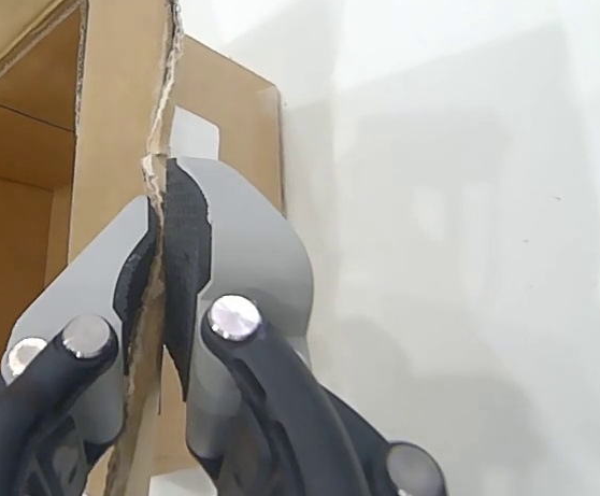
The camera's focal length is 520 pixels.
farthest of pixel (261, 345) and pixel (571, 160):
Pixel (571, 160)
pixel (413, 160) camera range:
29.9 centimeters
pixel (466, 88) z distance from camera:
28.8 centimeters
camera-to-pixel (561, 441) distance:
24.6 centimeters
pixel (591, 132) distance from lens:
25.4 centimeters
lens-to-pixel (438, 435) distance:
27.5 centimeters
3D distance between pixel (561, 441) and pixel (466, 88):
17.0 centimeters
